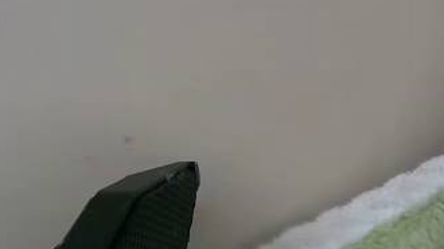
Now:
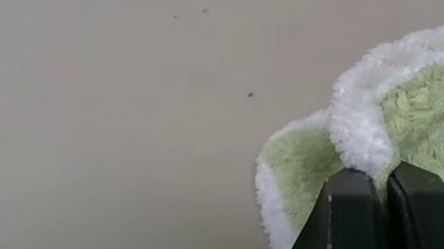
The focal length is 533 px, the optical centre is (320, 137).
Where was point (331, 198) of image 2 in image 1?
on the gripper
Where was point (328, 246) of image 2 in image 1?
on the gripper
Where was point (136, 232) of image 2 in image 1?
out of view
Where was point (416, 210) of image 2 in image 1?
on the gripper
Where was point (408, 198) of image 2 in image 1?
on the gripper
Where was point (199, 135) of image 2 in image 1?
out of view
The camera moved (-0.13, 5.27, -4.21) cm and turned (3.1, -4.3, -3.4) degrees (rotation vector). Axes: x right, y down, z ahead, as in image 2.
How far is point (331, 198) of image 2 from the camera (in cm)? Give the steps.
Same point in image 1: it moves with the camera, so can't triangulate
Depth by eye ≈ 7.7 cm
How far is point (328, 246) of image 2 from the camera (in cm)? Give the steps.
Same point in image 1: it moves with the camera, so can't triangulate
Depth by eye ≈ 6.8 cm
